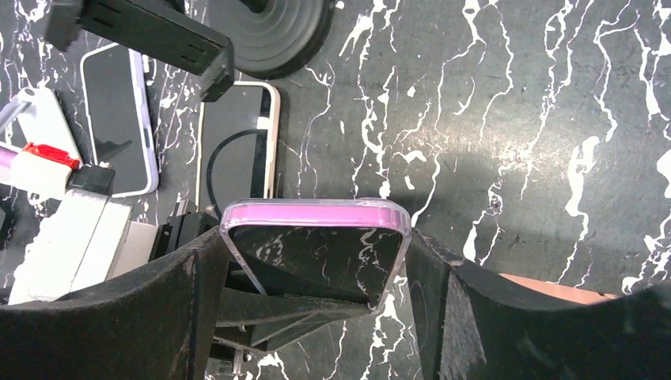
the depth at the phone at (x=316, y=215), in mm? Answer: 123
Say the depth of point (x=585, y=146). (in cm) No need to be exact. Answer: 22
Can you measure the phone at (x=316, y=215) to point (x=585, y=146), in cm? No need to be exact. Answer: 20
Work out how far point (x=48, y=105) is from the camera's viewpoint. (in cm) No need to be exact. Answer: 38
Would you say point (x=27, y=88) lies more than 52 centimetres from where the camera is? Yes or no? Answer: no
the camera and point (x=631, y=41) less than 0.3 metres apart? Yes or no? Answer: yes
